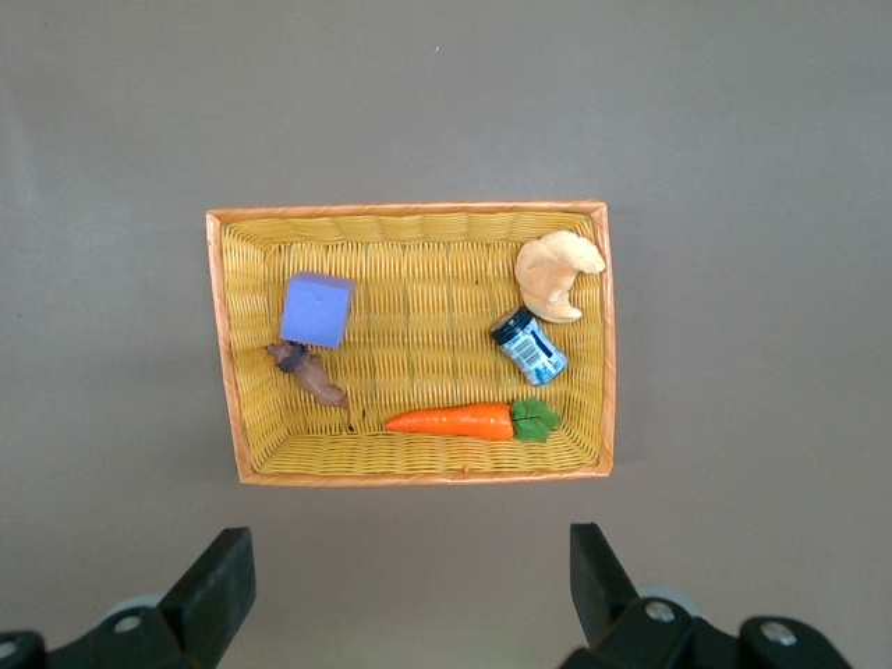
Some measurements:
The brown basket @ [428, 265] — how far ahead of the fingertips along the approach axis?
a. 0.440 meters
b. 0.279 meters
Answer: a
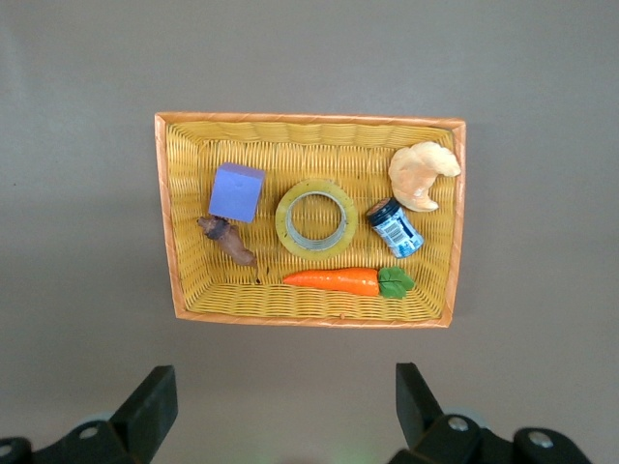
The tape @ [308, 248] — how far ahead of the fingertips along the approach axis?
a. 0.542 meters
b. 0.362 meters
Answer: b
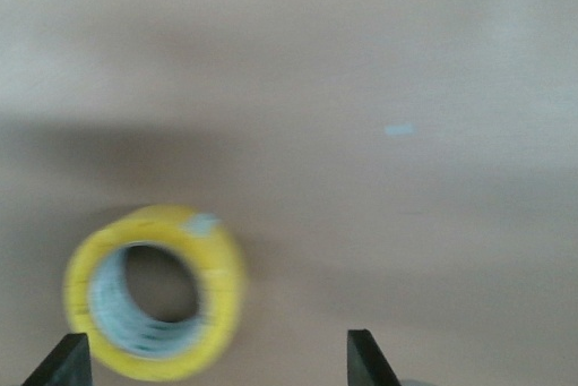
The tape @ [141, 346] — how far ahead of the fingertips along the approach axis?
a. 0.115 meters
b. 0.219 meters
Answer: a
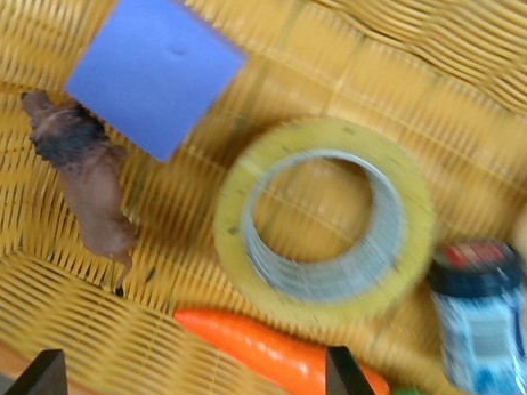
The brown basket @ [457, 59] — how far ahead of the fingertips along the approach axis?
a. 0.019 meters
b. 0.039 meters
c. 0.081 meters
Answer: c
